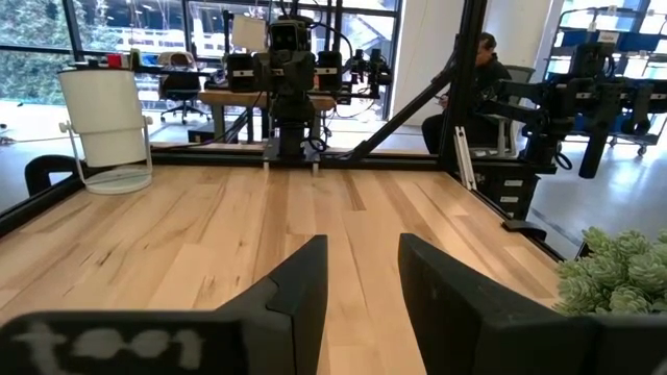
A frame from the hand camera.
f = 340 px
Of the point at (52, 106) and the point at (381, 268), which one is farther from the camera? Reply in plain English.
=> Comparing how far the point at (381, 268) and the point at (52, 106) are from the camera, the farther is the point at (52, 106).
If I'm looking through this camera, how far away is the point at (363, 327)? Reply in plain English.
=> The range from the camera to the point at (363, 327) is 323 mm.
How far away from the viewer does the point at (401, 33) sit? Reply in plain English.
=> Relative to the camera, the point at (401, 33) sits at a depth of 4086 mm.
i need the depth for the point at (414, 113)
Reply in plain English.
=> The distance from the camera to the point at (414, 113) is 743 mm.
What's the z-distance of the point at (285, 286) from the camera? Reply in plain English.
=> The distance from the camera to the point at (285, 286) comes out to 69 mm.
